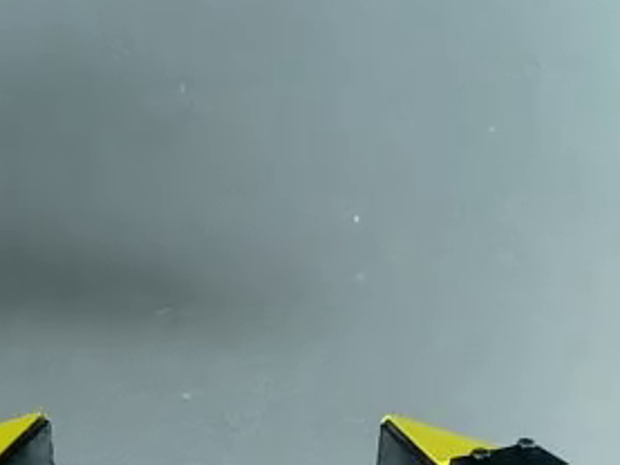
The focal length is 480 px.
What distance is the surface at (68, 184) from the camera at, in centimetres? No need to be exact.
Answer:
18
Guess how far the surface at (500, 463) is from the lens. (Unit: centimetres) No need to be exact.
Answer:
8
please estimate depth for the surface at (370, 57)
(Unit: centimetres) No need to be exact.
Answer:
22
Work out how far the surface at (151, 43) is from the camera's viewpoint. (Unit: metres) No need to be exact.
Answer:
0.19
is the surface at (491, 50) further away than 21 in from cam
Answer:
Nope
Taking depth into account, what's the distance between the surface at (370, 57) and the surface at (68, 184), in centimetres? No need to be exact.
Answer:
15
